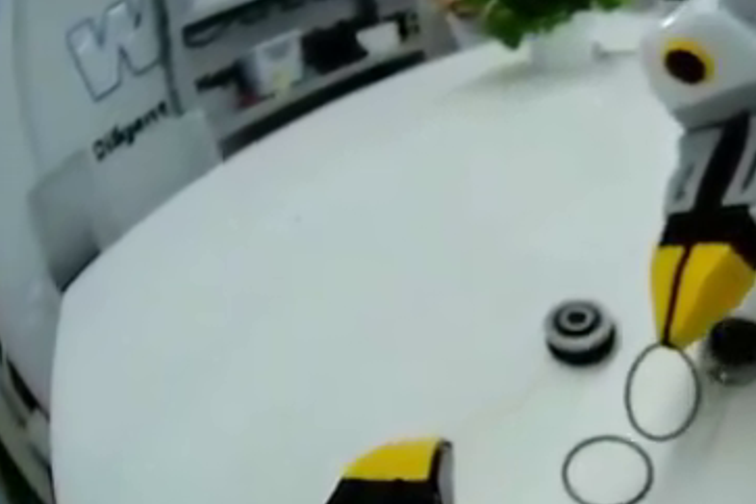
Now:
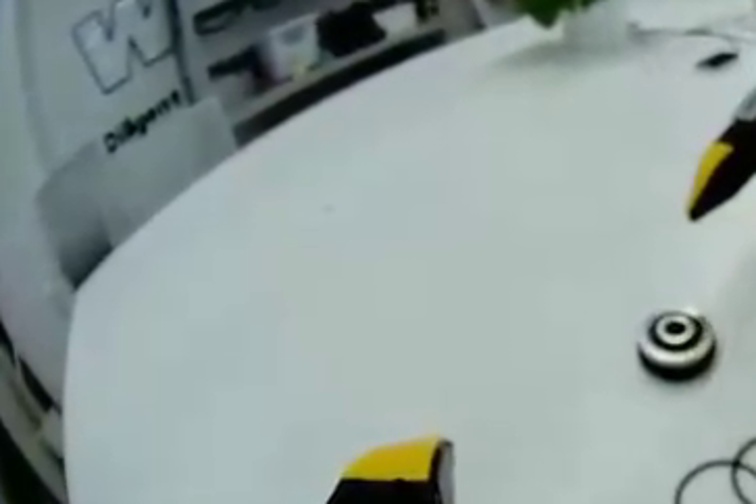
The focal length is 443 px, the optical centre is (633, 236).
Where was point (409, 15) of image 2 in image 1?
[391, 34]
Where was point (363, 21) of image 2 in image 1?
[346, 39]
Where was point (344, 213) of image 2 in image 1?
[314, 221]
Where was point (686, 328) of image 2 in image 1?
[586, 317]
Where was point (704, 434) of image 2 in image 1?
[598, 412]
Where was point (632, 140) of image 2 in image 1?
[576, 156]
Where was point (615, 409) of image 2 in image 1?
[522, 388]
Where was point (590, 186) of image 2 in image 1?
[531, 198]
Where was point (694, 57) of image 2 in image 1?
hidden
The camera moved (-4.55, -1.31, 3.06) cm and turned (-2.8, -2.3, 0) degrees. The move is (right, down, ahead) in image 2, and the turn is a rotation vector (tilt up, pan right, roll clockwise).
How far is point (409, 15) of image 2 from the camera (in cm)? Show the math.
In image 1: (391, 34)
Lens distortion: too large to triangulate
Estimated depth ≈ 215.6 cm
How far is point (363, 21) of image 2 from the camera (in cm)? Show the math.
In image 1: (346, 39)
Lens distortion: too large to triangulate
Estimated depth ≈ 186.9 cm
